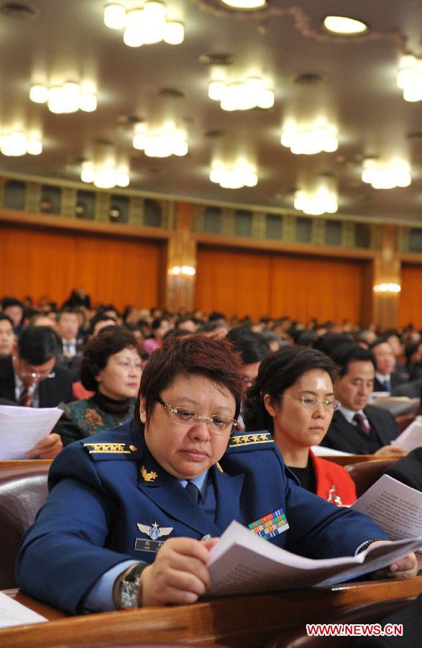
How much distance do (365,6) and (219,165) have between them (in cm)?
760

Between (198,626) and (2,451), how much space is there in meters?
2.12

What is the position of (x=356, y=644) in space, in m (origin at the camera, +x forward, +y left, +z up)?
(1.38, -0.25, -0.55)

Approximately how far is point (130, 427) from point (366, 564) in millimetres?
677

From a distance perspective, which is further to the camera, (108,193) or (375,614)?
(108,193)

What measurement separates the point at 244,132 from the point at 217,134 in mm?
464

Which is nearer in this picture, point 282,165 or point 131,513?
point 131,513

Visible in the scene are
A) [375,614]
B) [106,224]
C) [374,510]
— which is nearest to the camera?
[375,614]

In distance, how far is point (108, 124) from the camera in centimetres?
1242

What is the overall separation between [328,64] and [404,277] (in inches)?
542

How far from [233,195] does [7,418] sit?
15727mm

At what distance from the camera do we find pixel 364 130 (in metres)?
12.2

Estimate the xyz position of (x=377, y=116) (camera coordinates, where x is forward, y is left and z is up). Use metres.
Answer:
(11.41, -2.36, 2.96)

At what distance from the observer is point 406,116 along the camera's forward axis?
11359 millimetres

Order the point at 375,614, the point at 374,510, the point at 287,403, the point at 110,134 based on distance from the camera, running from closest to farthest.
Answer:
1. the point at 375,614
2. the point at 374,510
3. the point at 287,403
4. the point at 110,134

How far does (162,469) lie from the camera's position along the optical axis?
1.90 meters

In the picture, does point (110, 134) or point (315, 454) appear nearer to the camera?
point (315, 454)

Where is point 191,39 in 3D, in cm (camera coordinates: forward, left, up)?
(852, 21, 302)

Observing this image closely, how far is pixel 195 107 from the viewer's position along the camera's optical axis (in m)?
11.2

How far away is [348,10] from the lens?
7621 millimetres

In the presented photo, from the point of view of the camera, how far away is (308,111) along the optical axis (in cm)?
1109

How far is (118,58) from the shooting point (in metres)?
9.34

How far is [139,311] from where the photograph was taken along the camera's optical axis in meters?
18.8
